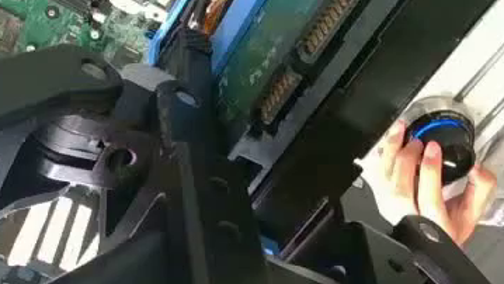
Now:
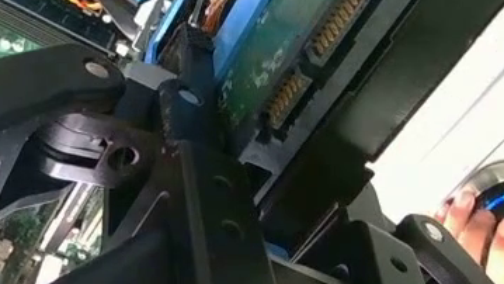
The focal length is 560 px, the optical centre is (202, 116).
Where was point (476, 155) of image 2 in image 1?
hidden
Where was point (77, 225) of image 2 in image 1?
hidden
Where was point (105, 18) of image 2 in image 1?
out of view
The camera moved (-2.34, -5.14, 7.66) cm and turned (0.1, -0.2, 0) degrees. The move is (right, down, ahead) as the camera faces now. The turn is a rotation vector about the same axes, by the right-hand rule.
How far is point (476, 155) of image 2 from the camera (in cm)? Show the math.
Same point in image 1: hidden, so can't triangulate
Depth by eye ~ 42.8 cm
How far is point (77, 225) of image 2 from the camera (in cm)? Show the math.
Same point in image 1: hidden, so can't triangulate
Depth by eye ~ 44.5 cm
